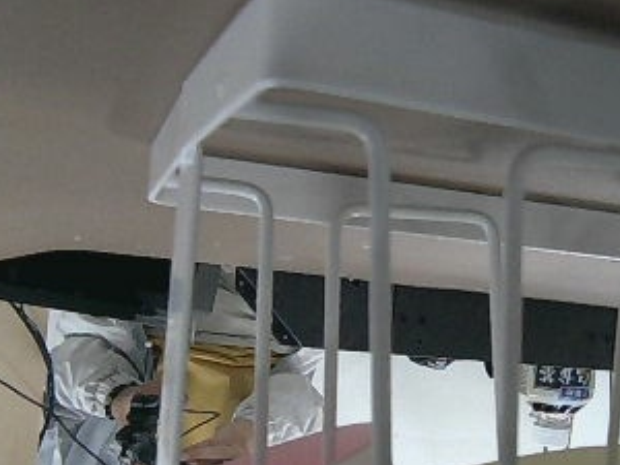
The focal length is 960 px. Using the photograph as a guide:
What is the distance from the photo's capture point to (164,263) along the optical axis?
0.615m

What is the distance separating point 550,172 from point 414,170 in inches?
1.39

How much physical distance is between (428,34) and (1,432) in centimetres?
108.1

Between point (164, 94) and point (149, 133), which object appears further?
point (149, 133)

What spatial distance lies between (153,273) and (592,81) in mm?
495

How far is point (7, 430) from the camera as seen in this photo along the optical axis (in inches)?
44.01

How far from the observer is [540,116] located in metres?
0.136

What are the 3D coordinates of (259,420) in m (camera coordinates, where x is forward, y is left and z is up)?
(0.226, 0.012, -0.044)

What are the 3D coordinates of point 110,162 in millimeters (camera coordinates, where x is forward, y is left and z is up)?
(278, 55, 19)

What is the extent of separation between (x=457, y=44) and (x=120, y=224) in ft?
1.001

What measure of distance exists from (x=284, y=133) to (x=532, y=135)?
5.7 centimetres

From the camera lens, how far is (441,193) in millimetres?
271

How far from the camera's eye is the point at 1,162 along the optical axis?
29.4cm

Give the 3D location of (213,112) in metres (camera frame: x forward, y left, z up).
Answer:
(0.156, 0.015, 0.019)

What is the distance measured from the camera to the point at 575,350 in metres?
0.681

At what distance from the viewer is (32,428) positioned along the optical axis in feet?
3.700

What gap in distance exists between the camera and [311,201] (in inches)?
10.22

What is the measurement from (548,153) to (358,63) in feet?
0.156

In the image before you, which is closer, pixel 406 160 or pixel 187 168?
pixel 187 168

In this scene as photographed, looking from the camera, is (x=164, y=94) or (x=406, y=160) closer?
(x=164, y=94)

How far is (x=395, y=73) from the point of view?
0.425 feet
